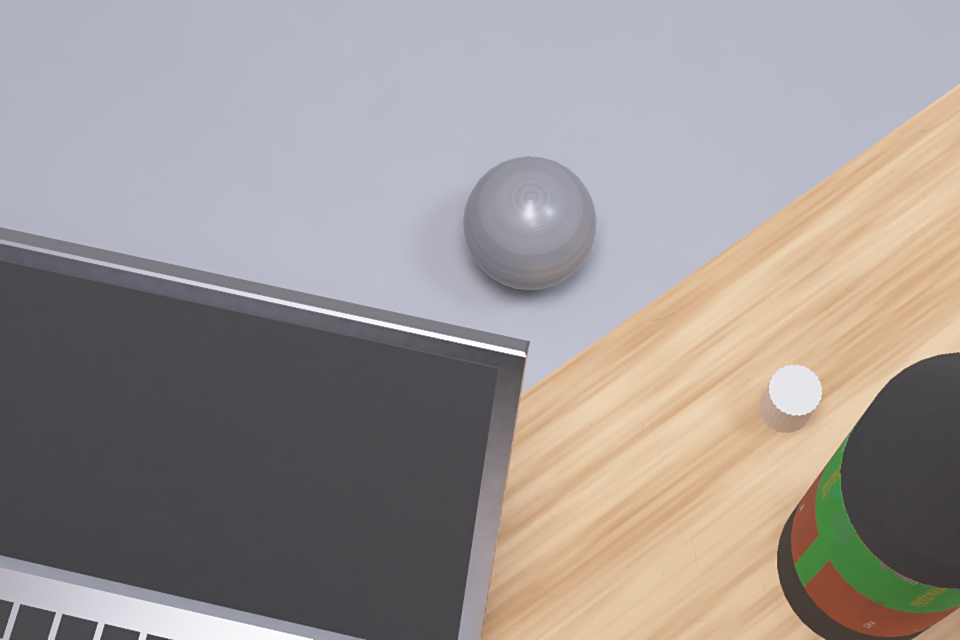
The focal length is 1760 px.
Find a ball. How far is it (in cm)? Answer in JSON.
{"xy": [529, 223], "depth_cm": 76.5}
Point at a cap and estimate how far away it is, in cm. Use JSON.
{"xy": [790, 398], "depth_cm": 76.9}
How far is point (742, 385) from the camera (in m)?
0.801
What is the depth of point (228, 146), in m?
0.842
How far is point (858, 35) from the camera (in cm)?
85.9
